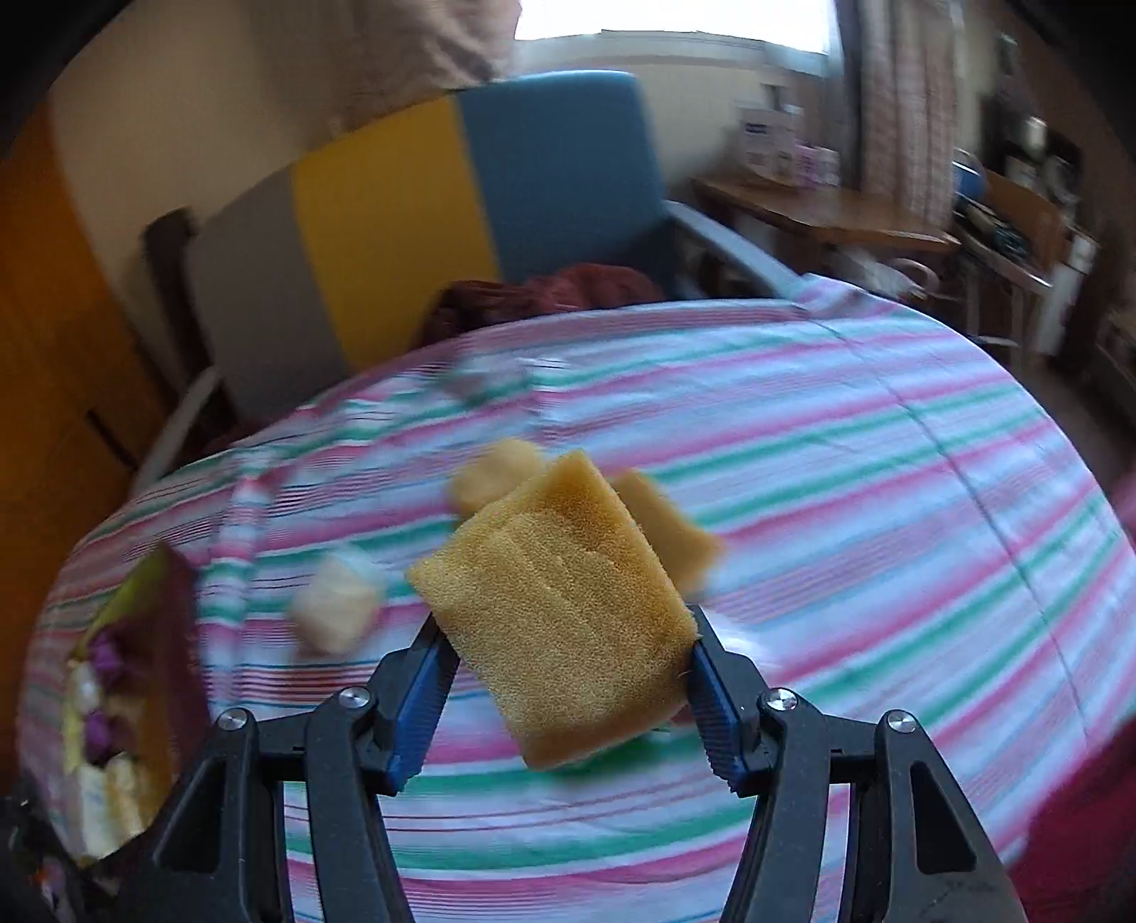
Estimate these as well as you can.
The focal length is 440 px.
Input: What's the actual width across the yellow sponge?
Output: roughly 0.050 m
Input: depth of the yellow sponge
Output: roughly 0.096 m
